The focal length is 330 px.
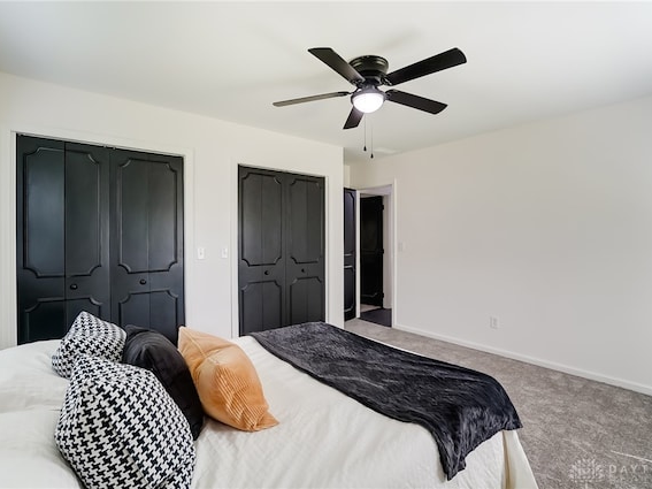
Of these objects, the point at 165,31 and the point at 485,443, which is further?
the point at 165,31

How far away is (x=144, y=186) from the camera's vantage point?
296cm

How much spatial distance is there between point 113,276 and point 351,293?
3267mm

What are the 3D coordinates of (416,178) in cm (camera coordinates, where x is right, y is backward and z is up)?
(122, -441, 88)

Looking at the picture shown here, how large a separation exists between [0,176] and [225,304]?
6.49 feet

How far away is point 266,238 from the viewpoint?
373 cm

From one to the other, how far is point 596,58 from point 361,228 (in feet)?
14.3

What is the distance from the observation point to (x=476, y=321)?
382 cm

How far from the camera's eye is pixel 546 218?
327 centimetres

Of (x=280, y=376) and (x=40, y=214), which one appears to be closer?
(x=280, y=376)

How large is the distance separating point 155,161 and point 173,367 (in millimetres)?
2393

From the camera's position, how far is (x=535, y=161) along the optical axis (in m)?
3.34

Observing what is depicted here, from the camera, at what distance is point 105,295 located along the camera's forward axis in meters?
2.77

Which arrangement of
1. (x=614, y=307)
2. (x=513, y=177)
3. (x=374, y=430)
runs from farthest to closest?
1. (x=513, y=177)
2. (x=614, y=307)
3. (x=374, y=430)

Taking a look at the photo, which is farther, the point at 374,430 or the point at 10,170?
the point at 10,170

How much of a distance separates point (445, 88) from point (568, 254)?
1991 millimetres

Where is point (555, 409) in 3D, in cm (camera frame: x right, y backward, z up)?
(172, -245, -123)

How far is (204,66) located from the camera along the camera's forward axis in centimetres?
227

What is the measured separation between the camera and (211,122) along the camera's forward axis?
328cm

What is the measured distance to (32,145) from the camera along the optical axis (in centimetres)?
252

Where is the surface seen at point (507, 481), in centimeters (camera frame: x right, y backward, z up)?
(81, -147, -106)

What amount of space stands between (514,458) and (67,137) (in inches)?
140

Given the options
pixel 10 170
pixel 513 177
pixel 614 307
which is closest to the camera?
pixel 10 170
